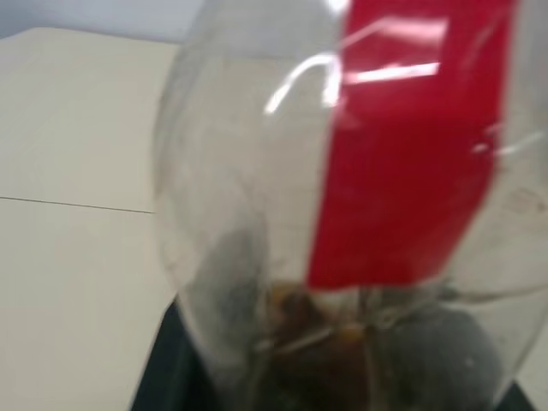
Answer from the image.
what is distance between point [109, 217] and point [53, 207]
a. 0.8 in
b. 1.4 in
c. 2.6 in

b

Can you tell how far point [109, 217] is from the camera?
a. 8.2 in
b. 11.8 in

a

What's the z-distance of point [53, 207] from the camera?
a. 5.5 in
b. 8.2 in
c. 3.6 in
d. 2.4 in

b

